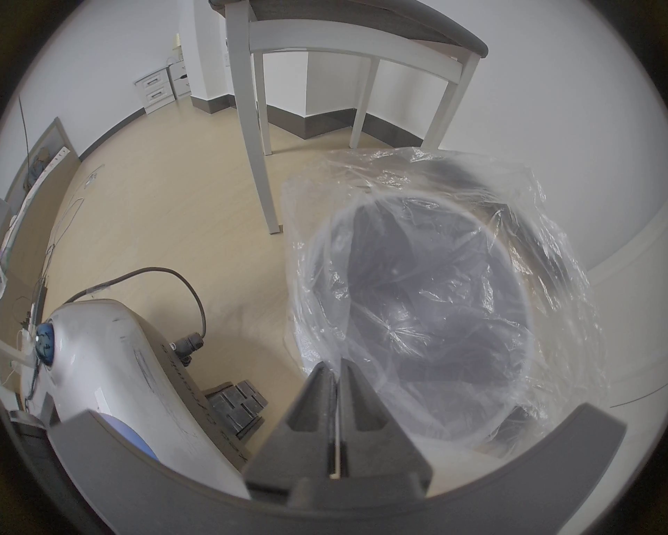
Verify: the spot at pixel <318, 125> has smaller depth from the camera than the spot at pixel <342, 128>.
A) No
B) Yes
B
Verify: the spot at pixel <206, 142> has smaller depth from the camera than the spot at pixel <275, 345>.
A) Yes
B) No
B
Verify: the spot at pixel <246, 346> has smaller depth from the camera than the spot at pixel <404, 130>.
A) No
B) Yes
B
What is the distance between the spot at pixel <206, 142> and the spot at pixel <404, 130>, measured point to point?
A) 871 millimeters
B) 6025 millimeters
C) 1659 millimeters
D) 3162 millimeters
A
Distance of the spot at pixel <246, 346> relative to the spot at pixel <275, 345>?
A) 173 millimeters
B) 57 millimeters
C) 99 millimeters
B
